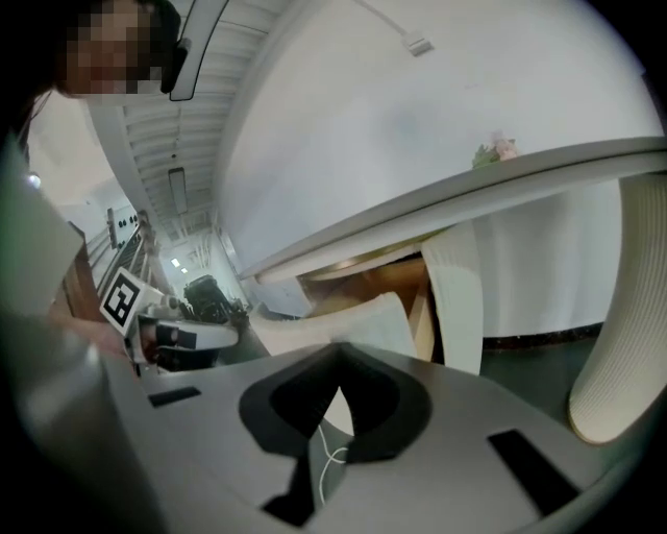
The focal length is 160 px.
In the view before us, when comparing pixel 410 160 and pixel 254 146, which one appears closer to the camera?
pixel 410 160

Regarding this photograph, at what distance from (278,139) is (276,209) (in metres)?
0.523

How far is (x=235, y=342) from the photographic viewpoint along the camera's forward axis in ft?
0.566

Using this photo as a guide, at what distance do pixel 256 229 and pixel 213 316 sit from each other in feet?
6.139

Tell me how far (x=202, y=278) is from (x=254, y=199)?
1.900m

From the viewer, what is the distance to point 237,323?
2.369 m

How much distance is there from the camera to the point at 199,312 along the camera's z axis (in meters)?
2.043

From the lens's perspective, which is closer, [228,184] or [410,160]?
[410,160]

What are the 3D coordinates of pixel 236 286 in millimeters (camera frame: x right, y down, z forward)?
(-2353, 502, 3253)

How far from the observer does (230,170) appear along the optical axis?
1.511 m

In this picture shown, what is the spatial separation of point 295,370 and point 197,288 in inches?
120.47

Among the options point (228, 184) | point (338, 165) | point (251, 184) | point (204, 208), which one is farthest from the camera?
point (204, 208)

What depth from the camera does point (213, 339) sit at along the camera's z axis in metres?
0.152

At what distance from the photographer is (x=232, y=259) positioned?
2907 millimetres

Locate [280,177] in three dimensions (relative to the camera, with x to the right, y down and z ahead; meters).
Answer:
(-0.409, -0.623, 1.011)

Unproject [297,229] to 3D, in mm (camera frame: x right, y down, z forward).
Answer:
(-294, -253, 1113)

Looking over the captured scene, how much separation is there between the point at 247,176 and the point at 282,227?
71.6 cm

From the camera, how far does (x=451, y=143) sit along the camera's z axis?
388mm

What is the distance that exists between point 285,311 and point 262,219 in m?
1.172

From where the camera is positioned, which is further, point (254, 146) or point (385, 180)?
point (254, 146)

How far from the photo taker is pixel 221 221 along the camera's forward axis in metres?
2.476

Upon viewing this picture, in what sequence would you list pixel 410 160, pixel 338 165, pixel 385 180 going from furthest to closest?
pixel 338 165 > pixel 385 180 > pixel 410 160

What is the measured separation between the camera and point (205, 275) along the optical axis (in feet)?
7.411
